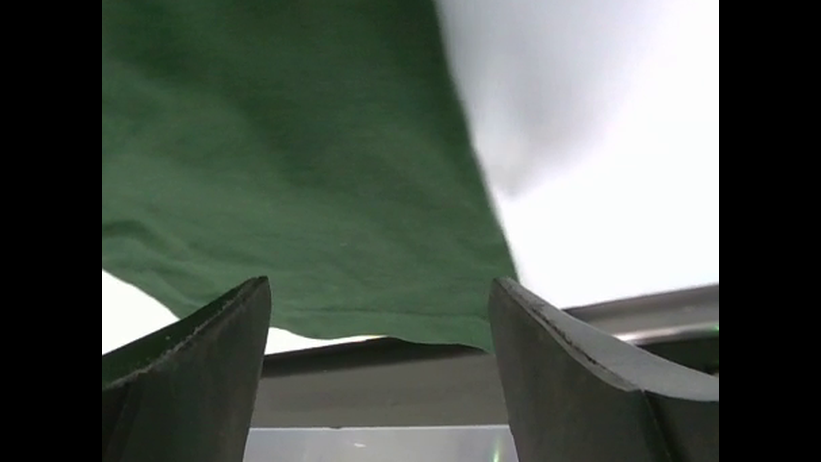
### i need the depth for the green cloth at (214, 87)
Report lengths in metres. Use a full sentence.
The camera sees the green cloth at (214, 87) at a depth of 0.137 m.

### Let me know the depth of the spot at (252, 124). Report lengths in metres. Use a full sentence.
The estimated depth of the spot at (252, 124) from the camera is 0.147 m.

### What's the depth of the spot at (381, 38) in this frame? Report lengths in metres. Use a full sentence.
The estimated depth of the spot at (381, 38) from the camera is 0.118 m.

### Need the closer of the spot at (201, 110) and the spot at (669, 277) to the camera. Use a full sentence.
Looking at the spot at (201, 110) and the spot at (669, 277), the camera sits closer to the spot at (201, 110).

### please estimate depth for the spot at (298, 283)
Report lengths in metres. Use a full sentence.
The range from the camera to the spot at (298, 283) is 0.233 m.

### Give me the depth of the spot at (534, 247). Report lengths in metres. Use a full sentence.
The spot at (534, 247) is at a depth of 0.197 m.

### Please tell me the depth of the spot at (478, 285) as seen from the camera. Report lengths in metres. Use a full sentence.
The scene depth at the spot at (478, 285) is 0.215 m.

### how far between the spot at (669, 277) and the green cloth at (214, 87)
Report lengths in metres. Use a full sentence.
distance from the spot at (669, 277) to the green cloth at (214, 87) is roughly 0.174 m

